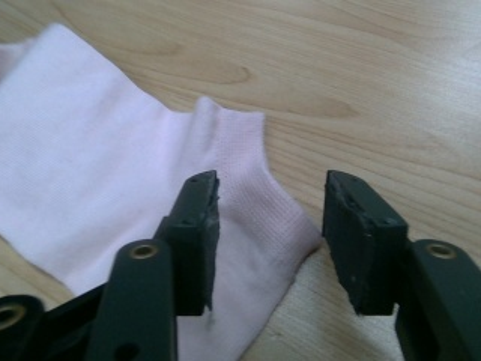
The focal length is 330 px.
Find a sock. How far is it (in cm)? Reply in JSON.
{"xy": [78, 164], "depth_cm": 13.6}
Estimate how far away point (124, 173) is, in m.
0.132
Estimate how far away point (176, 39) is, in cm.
17.0
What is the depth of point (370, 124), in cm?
13.5
